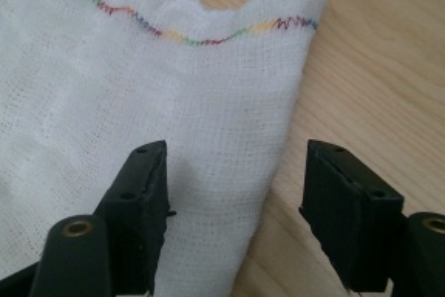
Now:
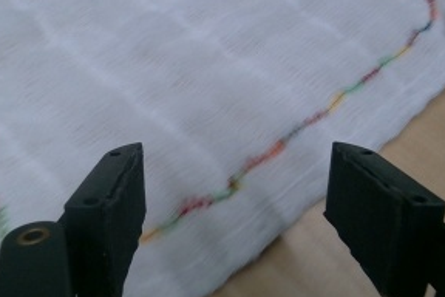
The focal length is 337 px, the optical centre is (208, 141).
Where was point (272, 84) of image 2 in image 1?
hidden
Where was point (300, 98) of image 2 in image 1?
hidden
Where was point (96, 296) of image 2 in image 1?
on the gripper
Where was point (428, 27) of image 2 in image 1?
out of view
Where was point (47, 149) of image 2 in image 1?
out of view
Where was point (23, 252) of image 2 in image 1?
on the gripper
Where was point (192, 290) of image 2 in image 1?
out of view
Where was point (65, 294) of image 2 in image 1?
on the gripper
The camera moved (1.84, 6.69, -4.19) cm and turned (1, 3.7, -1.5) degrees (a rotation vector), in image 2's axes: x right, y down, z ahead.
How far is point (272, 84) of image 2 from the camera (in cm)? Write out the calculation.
In image 1: hidden, so can't triangulate
Depth ≈ 15.8 cm
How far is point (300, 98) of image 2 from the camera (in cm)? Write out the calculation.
In image 1: hidden, so can't triangulate
Depth ≈ 15.5 cm
